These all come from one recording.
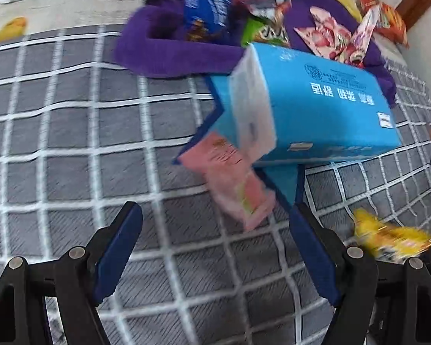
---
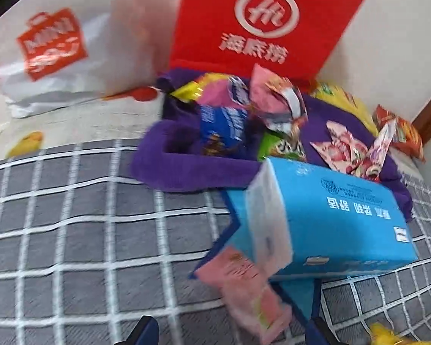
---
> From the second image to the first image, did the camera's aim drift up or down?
Down.
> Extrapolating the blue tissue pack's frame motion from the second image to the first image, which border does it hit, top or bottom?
Top.
